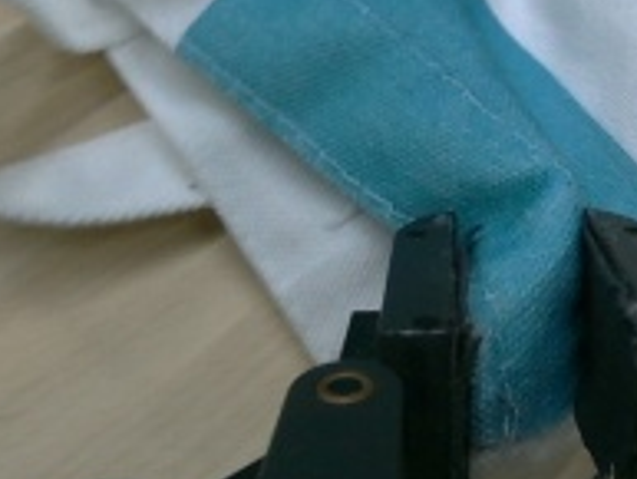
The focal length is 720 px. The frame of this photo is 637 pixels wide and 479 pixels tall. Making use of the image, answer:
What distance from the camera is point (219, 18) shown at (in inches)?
4.48

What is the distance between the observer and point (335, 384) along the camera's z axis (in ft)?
0.233

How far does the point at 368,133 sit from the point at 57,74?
55mm

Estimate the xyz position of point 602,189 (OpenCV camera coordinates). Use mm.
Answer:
(46, -8, 110)

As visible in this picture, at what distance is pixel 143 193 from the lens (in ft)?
0.358

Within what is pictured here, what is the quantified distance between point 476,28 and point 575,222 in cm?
4.6

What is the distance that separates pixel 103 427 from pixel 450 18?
8.7 centimetres

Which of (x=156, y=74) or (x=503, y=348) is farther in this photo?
(x=156, y=74)

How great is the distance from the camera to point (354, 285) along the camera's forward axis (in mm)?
103

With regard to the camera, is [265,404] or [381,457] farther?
[265,404]

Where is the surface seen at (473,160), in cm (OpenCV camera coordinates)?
(2.2, -1.1, 10.1)

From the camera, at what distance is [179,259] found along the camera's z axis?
0.107 meters

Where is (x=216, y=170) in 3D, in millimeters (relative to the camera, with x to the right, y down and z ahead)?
(-14, -10, 111)

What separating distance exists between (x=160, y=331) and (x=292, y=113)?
0.134 ft

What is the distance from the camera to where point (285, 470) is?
2.35 inches

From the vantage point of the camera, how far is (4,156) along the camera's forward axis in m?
0.124

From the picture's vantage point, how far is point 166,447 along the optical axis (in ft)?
0.369

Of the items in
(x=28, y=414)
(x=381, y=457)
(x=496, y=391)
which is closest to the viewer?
(x=381, y=457)

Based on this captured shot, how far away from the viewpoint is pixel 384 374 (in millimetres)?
70

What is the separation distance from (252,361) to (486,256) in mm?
37

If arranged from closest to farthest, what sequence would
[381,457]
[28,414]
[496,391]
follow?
[381,457] → [496,391] → [28,414]
